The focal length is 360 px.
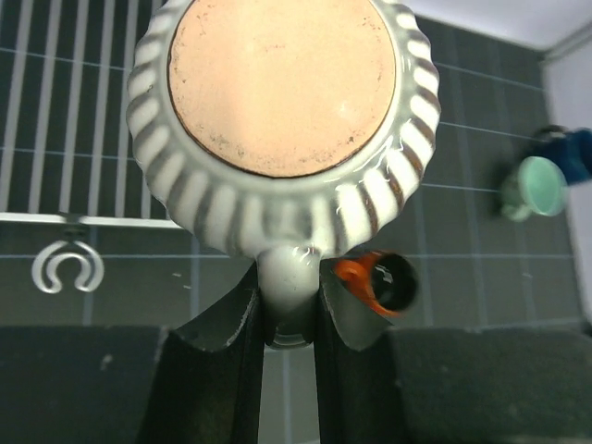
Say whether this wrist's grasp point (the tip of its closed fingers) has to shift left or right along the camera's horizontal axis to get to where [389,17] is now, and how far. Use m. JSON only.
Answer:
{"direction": "right", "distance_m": 0.028}

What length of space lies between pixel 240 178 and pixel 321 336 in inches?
2.23

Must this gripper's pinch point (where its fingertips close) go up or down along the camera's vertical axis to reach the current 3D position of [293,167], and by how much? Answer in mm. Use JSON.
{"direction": "up", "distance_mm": 32}

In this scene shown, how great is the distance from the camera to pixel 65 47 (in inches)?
15.75

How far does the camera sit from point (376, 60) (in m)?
0.093

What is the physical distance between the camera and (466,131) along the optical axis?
609 mm

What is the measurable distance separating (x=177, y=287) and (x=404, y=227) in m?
0.320

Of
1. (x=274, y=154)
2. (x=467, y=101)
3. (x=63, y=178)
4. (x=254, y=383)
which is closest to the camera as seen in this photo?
(x=274, y=154)

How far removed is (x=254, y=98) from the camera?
0.087 meters

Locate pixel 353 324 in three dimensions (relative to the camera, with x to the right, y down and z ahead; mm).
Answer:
(13, 23, 84)

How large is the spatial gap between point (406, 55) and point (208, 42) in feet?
0.170

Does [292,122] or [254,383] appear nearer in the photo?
[292,122]

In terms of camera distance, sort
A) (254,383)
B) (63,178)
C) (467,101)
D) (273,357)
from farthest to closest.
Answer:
(467,101)
(273,357)
(63,178)
(254,383)

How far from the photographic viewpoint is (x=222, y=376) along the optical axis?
62mm

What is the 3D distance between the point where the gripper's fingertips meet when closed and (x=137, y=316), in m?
0.289

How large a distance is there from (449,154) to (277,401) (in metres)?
0.447

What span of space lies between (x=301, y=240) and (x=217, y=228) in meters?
0.022

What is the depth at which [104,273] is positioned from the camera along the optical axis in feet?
1.219

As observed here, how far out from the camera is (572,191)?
2.237 feet

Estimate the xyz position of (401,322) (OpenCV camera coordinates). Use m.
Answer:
(0.142, 0.133, 0.491)

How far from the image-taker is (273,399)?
0.410m

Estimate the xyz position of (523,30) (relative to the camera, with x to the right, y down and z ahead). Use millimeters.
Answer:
(436, -374, 692)

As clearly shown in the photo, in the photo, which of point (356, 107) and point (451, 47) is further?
point (451, 47)

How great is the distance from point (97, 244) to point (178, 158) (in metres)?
0.338

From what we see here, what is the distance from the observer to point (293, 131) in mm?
87

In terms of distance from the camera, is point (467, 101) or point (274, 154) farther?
point (467, 101)

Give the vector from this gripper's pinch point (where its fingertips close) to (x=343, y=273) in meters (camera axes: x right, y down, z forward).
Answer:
(0.057, 0.039, 0.270)
